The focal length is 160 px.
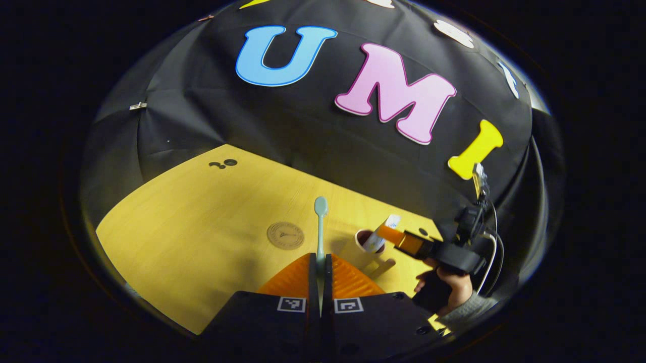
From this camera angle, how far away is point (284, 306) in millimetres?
55

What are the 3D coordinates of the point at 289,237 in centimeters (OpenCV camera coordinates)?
(-7.7, 14.2, 36.4)

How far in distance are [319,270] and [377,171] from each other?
0.529 metres

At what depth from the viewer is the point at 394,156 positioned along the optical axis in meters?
0.519

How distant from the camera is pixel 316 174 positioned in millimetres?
650

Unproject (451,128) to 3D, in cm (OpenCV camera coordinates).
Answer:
(45.1, -22.4, 39.3)

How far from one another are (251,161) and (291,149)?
0.184 m

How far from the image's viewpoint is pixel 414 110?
39.7 cm

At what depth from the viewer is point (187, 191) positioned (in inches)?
13.73

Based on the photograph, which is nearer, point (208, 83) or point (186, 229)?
point (186, 229)

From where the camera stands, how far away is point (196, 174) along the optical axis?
1.392ft

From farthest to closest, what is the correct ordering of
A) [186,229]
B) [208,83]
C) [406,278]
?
[208,83]
[406,278]
[186,229]

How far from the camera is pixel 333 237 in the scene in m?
0.407

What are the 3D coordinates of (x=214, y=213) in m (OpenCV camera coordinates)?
(-0.269, 0.078, 0.339)

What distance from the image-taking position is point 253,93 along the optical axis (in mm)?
449

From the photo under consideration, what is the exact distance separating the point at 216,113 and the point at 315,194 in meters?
0.565

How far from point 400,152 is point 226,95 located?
69.6 cm

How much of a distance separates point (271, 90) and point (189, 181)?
0.431m

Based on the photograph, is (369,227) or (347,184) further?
(347,184)

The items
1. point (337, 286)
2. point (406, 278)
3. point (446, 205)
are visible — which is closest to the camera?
point (337, 286)

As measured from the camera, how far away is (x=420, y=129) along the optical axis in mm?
429

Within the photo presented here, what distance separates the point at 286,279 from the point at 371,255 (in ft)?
0.811

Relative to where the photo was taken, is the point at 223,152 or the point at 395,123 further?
the point at 223,152
